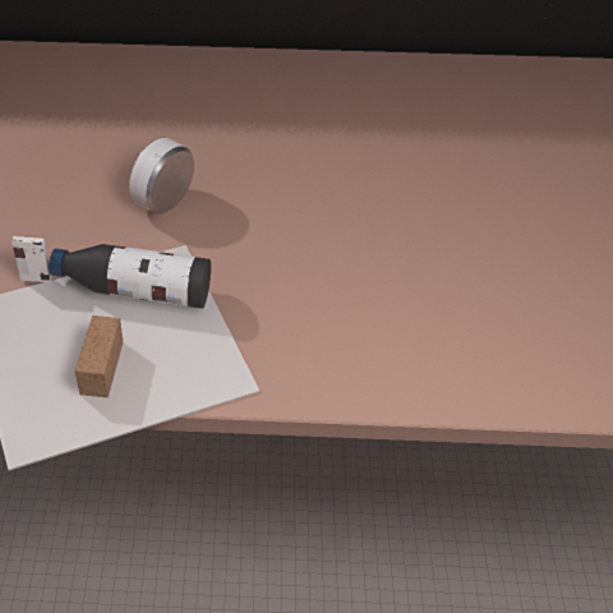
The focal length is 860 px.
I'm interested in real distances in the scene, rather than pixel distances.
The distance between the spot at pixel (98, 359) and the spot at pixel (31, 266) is 165 mm.
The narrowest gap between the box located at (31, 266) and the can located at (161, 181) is 130 mm.
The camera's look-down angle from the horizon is 48 degrees.
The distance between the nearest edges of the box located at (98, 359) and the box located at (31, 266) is 99 mm.
